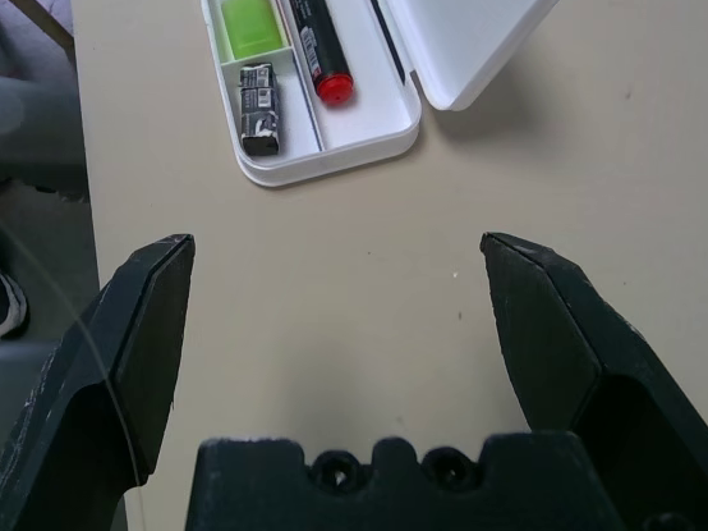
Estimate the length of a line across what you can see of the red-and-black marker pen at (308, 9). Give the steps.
True size ≈ 1.6 cm
Endpoints: (294, 15), (326, 4)
Size in pixels = √((326 - 294)² + (15 - 4)²) = 34 px
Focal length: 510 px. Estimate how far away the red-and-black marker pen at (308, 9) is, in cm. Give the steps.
Distance = focal length × true size / size in pixels = 510 × 1.6 / 34 = 24.0 cm
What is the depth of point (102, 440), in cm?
7.9
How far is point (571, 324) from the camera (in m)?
0.08
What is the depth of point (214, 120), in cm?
24.7
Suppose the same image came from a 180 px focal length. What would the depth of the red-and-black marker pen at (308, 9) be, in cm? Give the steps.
Distance = focal length × true size / size in pixels = 180 × 1.6 / 34 = 8.5 cm
